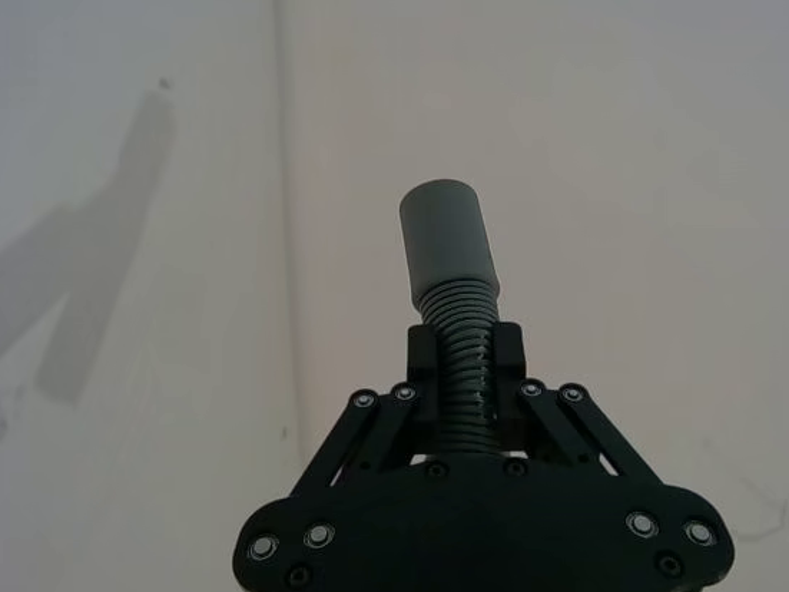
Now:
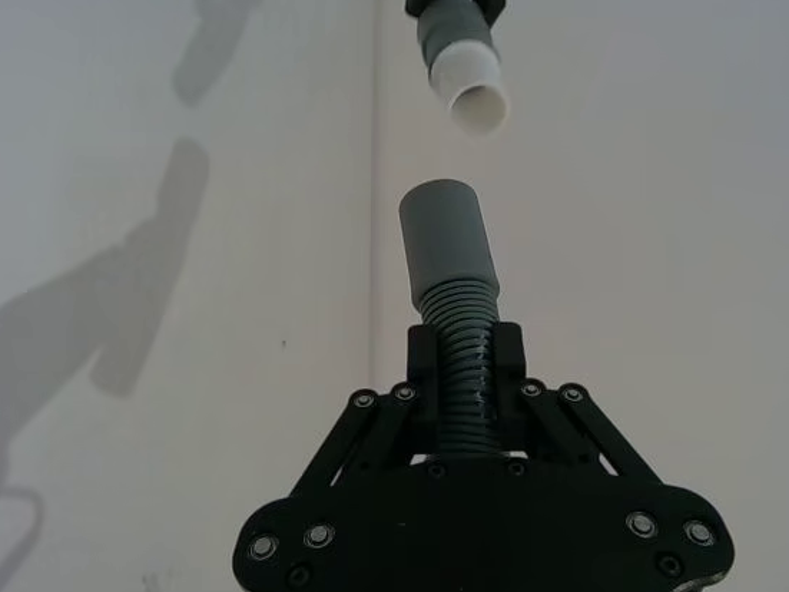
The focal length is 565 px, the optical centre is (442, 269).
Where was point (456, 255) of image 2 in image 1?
moved
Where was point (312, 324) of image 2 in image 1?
[214, 44]
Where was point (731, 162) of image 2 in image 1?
out of view
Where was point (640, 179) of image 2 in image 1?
out of view
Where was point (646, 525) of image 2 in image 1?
on the gripper
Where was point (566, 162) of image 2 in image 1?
out of view
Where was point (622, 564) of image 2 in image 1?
on the gripper
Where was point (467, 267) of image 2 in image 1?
moved
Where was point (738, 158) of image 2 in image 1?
out of view
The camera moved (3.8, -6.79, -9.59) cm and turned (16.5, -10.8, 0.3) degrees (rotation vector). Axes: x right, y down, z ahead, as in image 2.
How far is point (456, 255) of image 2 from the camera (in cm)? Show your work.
Match in image 1: it moved, so can't triangulate
Depth by eye ≈ 18.1 cm
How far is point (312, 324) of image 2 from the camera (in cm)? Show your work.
Match in image 1: (214, 44)
Lens distortion: small
Without the rotation = (214, 44) rotated by (-16.5, 10.8, -0.3) degrees = (341, 225)
Shift in y = 225 - 324 = -99 px
Pixels from centre = 225 - 269 = -44 px
Depth = (focal length * move down - pixels from centre * move ahead) / shift = (565 * (-6.79) - (-44) * (-9.59)) / (-99) = (-3836.35 - 421.96) / (-99) = -4258.31 / (-99) = 43.0 cm
